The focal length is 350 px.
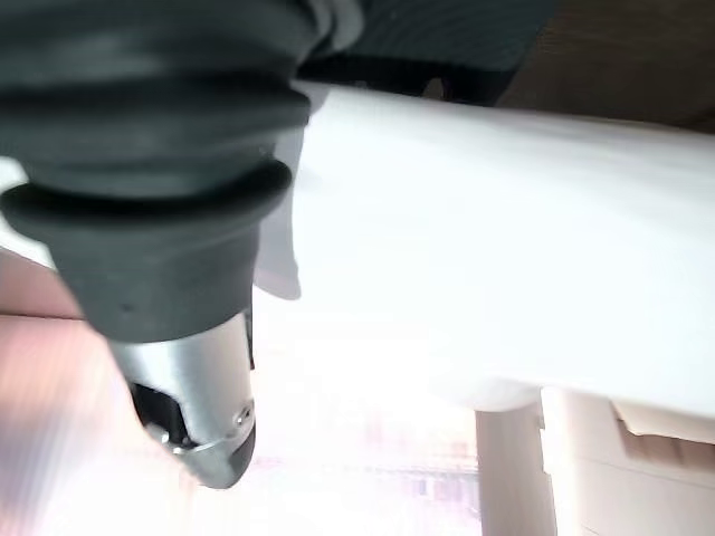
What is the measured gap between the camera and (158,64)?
0.319 feet

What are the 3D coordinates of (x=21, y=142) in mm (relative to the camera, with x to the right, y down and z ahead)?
(-100, -44, 110)

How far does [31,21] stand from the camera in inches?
3.62

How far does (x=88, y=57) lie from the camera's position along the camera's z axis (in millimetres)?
93

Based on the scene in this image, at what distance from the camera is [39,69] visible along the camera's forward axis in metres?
0.096

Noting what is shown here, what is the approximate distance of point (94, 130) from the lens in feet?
0.341

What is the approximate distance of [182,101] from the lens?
10.3 centimetres

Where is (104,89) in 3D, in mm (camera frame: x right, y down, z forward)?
(-66, -54, 99)

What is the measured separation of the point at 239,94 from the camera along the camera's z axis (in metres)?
0.112

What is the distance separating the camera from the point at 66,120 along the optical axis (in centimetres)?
10.3

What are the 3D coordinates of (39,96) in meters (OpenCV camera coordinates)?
(-0.087, -0.054, 0.101)

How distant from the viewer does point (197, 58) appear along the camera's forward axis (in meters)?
0.101
